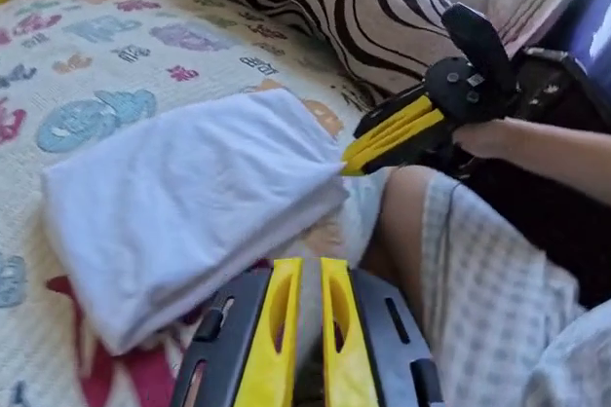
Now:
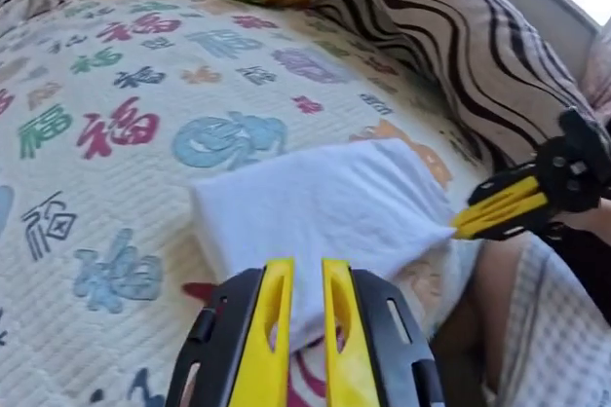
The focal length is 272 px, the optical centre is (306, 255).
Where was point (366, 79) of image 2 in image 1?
[251, 44]
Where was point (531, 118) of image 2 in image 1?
[424, 60]
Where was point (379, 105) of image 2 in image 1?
[263, 66]
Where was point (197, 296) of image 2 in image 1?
[60, 291]
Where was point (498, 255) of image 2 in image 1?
[401, 197]
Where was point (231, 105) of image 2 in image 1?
[100, 86]
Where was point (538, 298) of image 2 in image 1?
[448, 230]
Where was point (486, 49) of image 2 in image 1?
[374, 0]
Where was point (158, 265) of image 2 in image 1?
[22, 265]
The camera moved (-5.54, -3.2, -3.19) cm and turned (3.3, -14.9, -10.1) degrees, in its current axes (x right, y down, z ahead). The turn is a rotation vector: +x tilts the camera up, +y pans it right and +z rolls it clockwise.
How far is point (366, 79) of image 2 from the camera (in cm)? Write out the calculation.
Same point in image 1: (251, 44)
Lens distortion: too large to triangulate
Estimated depth ≈ 61.2 cm
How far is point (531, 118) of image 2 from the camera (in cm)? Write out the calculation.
Same point in image 1: (424, 60)
Lens distortion: too large to triangulate
Estimated depth ≈ 44.2 cm
